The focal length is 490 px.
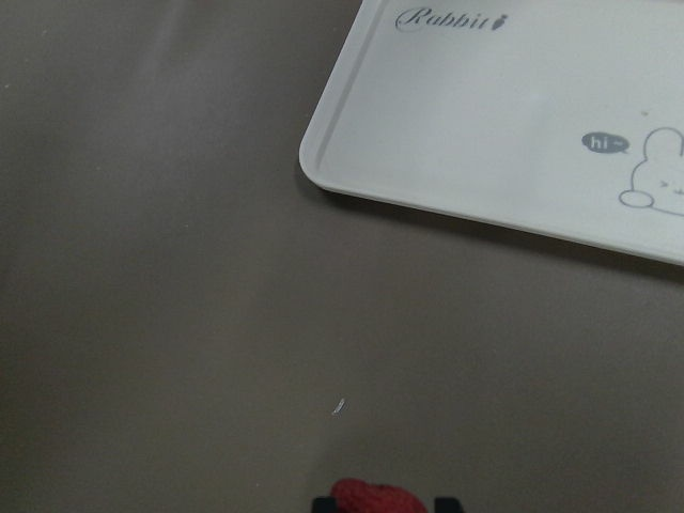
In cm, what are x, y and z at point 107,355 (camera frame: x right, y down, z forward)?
(-16.8, 7.2, 35.3)

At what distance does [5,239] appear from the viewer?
418 millimetres

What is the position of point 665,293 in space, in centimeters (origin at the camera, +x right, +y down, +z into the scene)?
(18.6, 2.2, 28.5)

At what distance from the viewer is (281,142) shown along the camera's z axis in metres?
0.390

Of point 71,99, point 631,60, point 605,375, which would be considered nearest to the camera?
point 605,375

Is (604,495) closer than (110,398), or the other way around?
(604,495)

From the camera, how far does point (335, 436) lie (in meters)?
0.296

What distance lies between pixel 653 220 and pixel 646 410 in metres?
0.114

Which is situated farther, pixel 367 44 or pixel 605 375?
pixel 367 44

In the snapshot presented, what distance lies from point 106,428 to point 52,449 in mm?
41

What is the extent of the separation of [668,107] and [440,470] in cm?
27.6

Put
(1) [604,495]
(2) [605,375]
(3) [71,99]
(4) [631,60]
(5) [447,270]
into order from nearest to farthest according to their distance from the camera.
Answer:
(1) [604,495], (2) [605,375], (5) [447,270], (4) [631,60], (3) [71,99]

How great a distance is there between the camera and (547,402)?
277 millimetres

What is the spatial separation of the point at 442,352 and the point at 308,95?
0.760 feet

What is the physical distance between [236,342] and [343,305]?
3.03 inches

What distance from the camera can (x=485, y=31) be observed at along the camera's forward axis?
38.6 centimetres

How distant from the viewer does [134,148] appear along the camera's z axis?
0.425 meters

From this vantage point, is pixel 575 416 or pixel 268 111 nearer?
pixel 575 416

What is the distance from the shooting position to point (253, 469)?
299mm

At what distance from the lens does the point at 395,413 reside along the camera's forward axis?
0.963 ft

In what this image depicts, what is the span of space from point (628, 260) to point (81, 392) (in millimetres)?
370

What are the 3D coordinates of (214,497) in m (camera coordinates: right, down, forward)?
(-0.078, 0.147, 0.298)

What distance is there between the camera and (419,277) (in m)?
0.322
